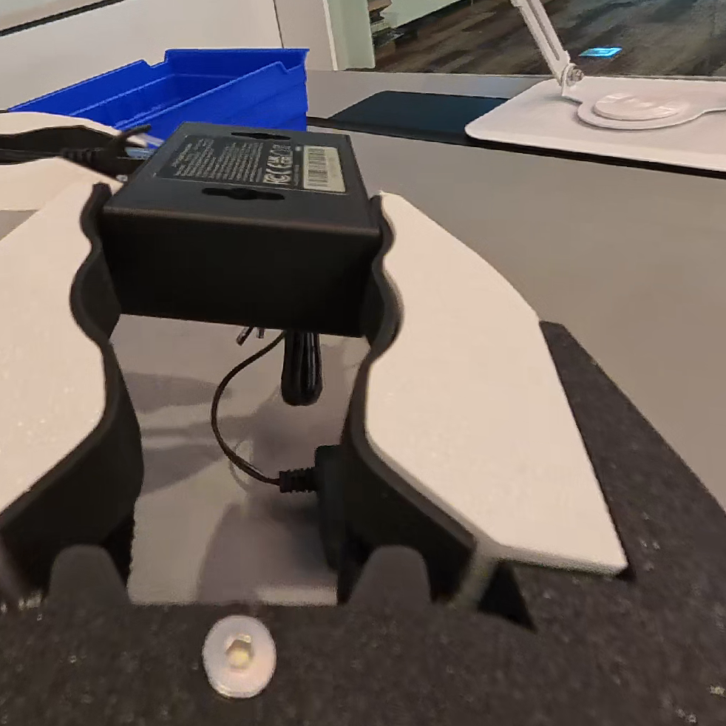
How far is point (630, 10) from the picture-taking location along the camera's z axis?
143.32 inches

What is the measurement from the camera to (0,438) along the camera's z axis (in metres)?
0.066

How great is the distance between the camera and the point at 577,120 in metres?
0.505

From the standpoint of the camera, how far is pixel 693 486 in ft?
0.264

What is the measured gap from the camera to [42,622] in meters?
0.051

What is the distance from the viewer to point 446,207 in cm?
42.5

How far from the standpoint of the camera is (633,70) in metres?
2.786

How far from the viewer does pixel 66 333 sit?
79mm
